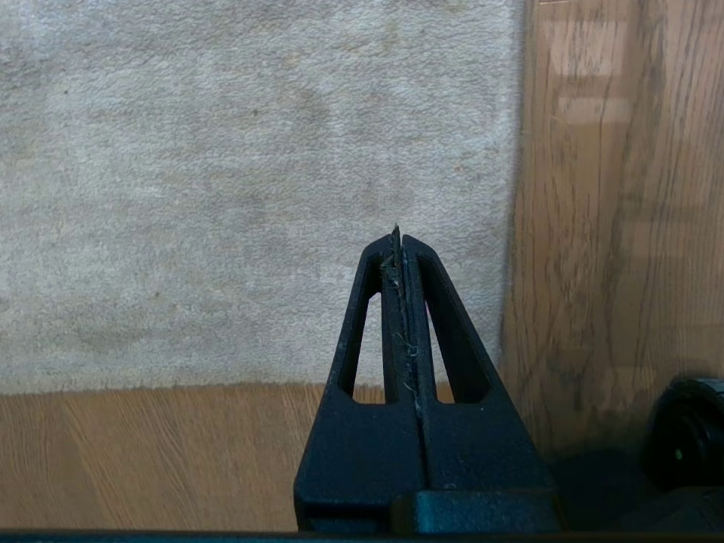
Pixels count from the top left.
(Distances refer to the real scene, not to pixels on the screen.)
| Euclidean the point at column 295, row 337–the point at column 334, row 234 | 117 millimeters |
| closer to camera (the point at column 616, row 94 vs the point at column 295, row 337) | the point at column 616, row 94 |
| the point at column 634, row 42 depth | 400 millimeters |
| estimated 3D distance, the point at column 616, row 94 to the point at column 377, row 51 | 205 millimeters |
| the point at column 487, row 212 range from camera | 443 millimeters |
